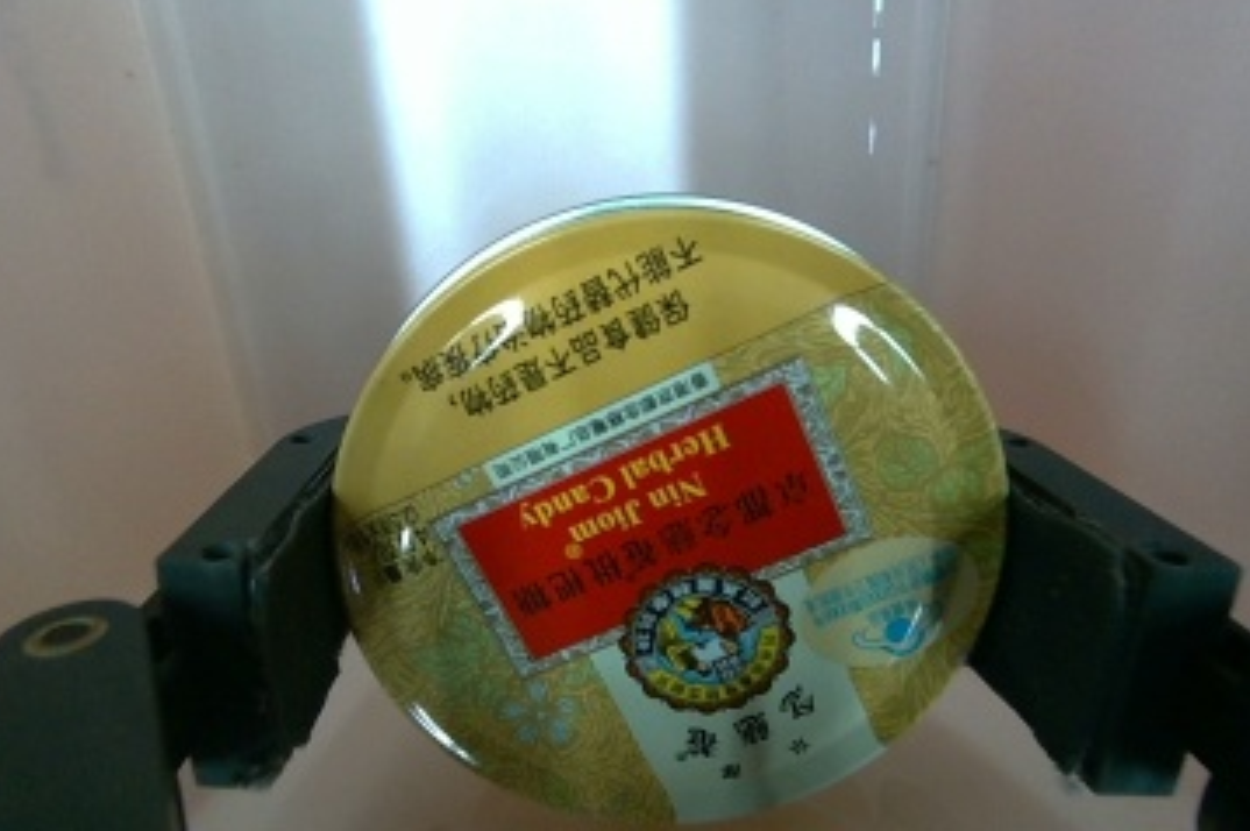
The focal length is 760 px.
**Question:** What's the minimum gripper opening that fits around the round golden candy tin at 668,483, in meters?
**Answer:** 0.062 meters

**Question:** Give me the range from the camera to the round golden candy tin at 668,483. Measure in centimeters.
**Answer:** 6.8 centimeters

